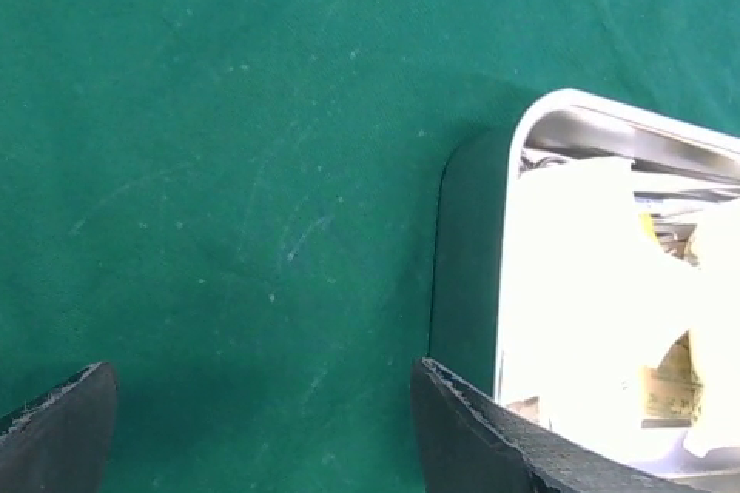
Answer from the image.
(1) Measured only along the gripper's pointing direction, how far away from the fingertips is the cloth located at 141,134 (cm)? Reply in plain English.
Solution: The approach-axis offset between the TCP and the cloth located at 141,134 is 7.2 cm.
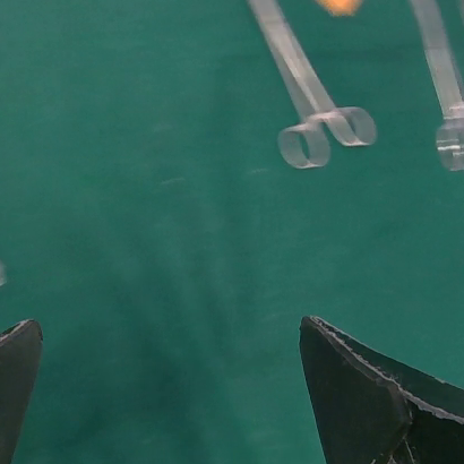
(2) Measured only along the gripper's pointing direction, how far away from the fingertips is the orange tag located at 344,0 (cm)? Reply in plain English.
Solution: The approach-axis offset between the TCP and the orange tag located at 344,0 is 26.3 cm.
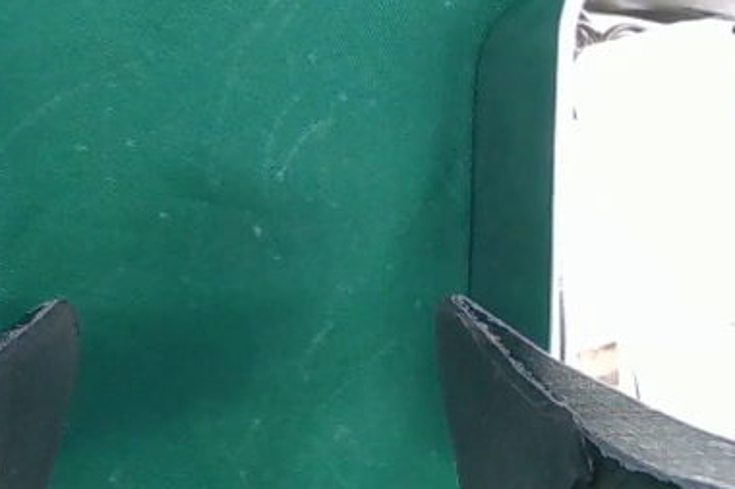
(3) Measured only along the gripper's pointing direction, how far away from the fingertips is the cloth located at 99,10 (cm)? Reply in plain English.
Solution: The approach-axis offset between the TCP and the cloth located at 99,10 is 6.9 cm.
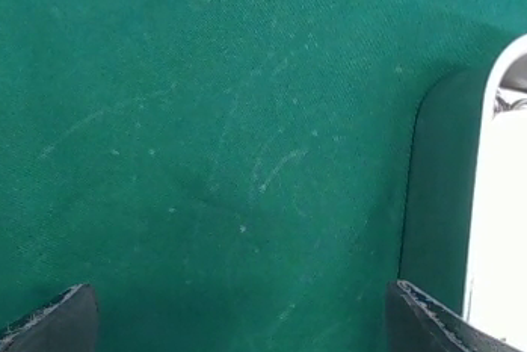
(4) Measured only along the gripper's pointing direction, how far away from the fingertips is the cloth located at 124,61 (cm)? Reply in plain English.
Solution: The approach-axis offset between the TCP and the cloth located at 124,61 is 7.0 cm.
